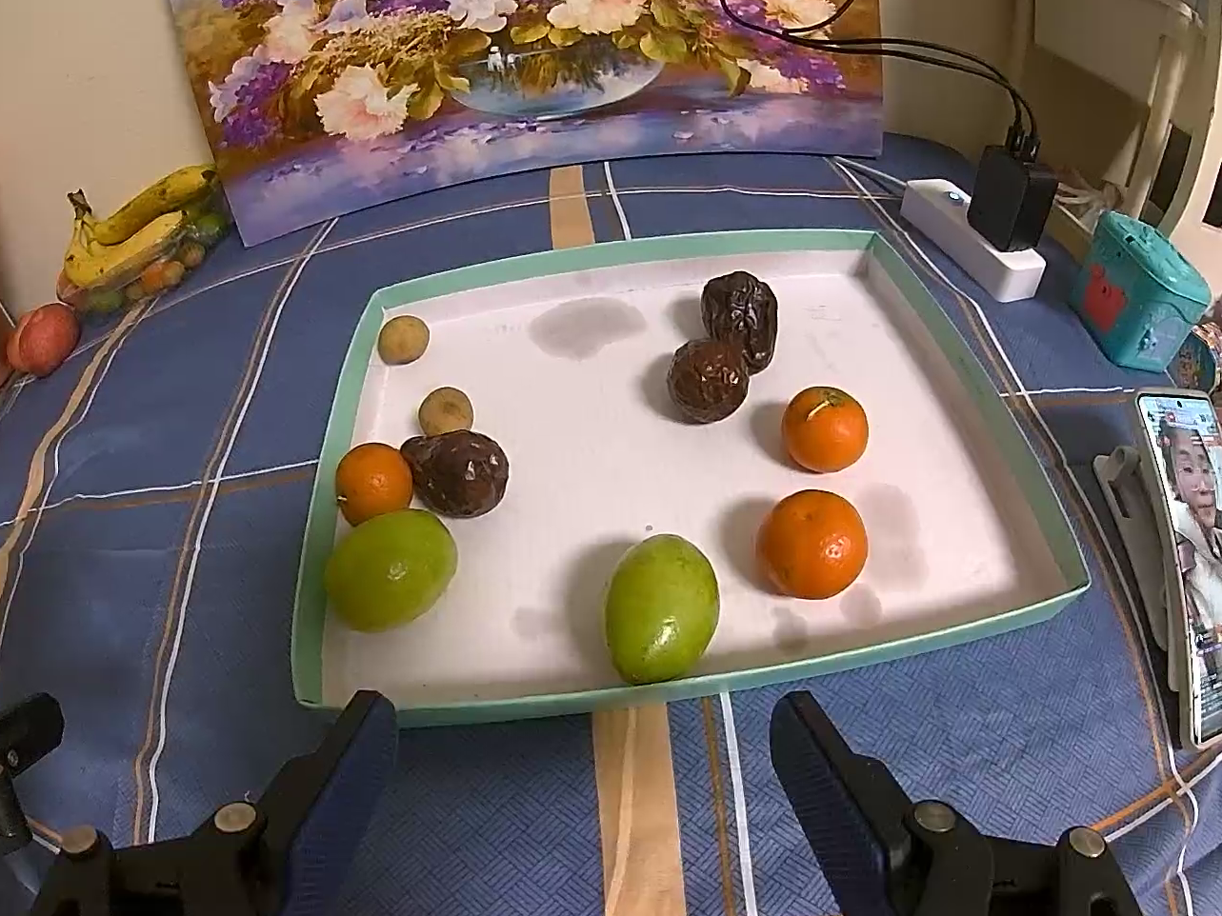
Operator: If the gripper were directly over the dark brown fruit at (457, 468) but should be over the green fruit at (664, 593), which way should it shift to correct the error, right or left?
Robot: right
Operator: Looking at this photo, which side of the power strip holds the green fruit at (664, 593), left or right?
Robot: left
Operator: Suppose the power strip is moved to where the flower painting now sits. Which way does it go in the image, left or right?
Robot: left
